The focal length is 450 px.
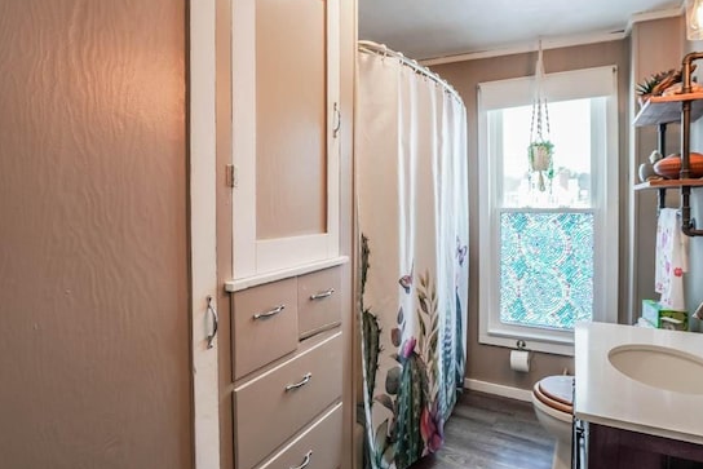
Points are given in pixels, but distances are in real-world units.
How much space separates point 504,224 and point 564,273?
0.48m

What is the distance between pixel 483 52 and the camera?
9.58 ft

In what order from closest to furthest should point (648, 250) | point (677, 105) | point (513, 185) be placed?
point (677, 105)
point (648, 250)
point (513, 185)

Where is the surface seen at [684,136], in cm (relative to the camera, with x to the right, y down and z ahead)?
(121, -36, 166)

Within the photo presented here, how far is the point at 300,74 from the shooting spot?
53.0 inches

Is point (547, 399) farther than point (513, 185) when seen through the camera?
No

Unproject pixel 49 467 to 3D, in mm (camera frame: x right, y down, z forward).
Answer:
(-513, 395, 742)

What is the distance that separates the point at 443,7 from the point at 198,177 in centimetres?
183

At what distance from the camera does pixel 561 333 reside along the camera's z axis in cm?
284

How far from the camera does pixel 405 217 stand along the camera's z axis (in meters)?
2.00

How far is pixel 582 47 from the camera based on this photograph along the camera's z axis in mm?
2694

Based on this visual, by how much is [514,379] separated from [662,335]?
1.50 metres

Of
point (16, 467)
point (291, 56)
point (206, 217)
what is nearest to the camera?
point (16, 467)

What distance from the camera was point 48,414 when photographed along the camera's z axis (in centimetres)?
74

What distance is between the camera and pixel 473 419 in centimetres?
269

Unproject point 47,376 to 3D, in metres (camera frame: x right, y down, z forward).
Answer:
(-0.51, 0.24, 0.73)

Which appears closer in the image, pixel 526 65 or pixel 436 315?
pixel 436 315

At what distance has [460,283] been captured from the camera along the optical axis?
9.22ft

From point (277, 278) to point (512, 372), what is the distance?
7.51 ft

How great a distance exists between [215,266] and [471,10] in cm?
201

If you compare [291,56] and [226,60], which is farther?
[291,56]

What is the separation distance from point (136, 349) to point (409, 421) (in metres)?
1.50

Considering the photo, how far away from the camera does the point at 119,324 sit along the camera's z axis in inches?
33.4
